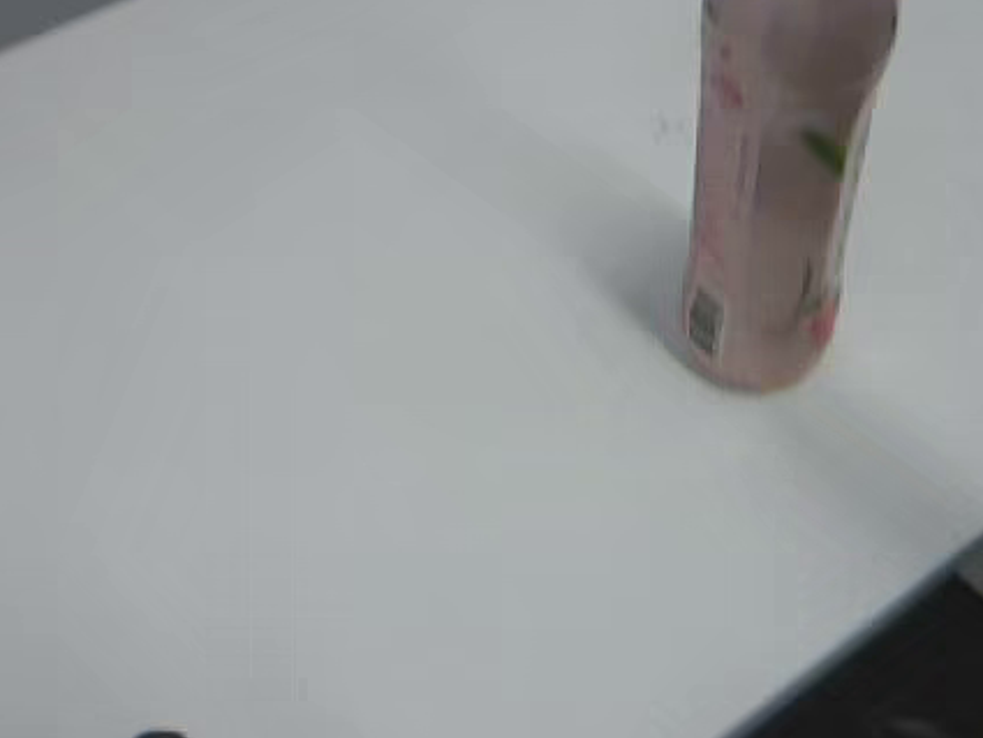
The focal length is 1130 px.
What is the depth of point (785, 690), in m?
0.390
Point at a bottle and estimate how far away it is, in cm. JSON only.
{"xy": [796, 31], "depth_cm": 35.0}
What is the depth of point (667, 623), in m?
0.405
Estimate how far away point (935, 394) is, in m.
0.465
